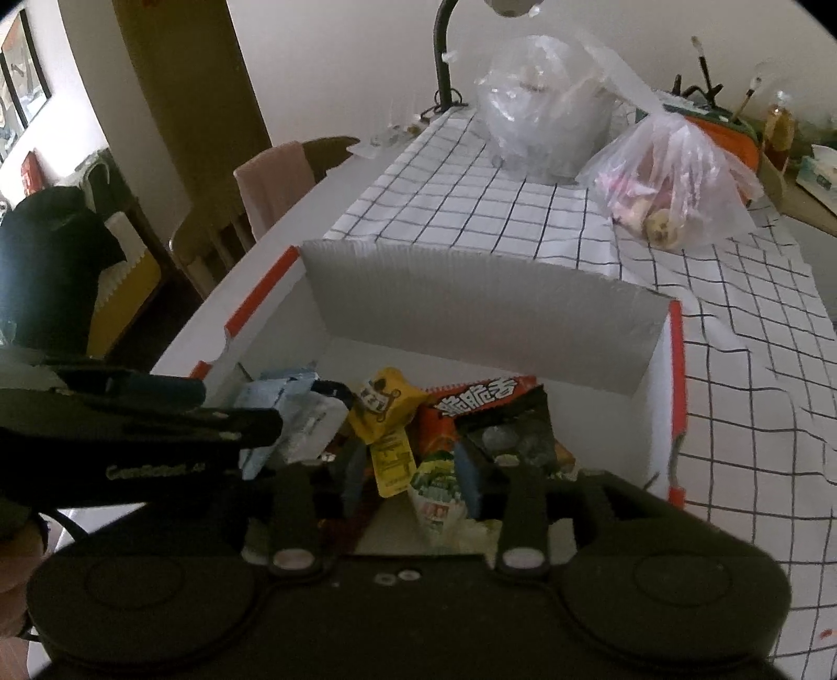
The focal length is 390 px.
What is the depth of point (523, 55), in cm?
42.9
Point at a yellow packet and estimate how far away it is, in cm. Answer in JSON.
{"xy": [389, 450], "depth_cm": 24.7}
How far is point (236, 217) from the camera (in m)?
0.70
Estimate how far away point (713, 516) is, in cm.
20.5
